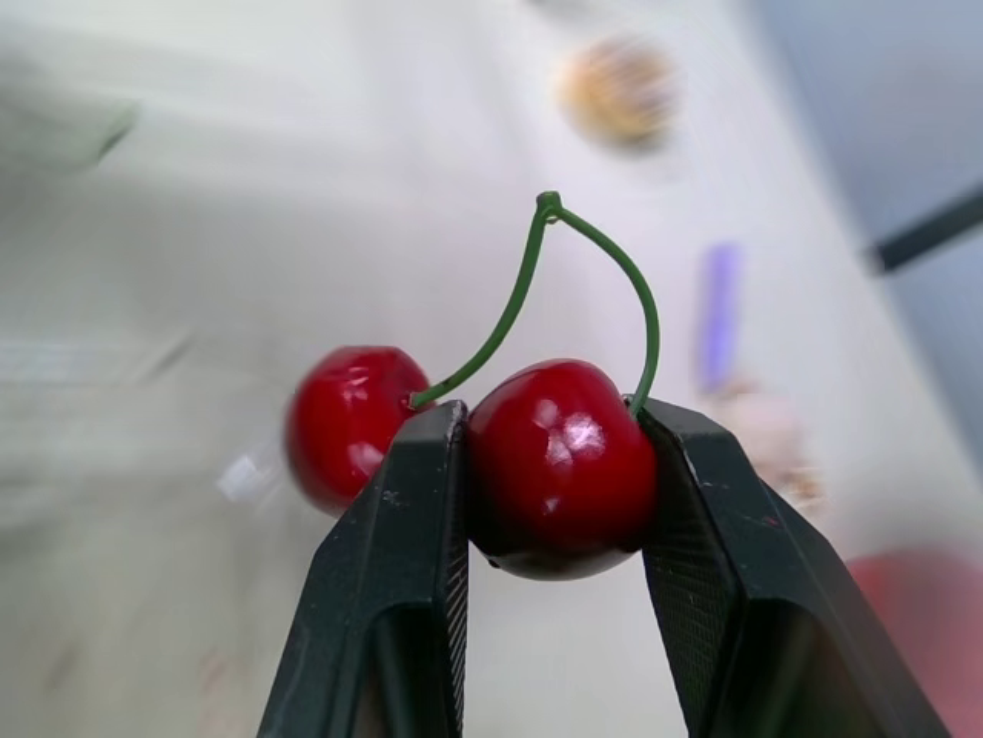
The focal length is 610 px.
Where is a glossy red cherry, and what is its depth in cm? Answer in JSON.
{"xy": [561, 503], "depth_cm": 7.5}
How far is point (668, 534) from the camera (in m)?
0.08
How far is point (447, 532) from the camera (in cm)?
6.3
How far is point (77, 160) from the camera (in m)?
0.24
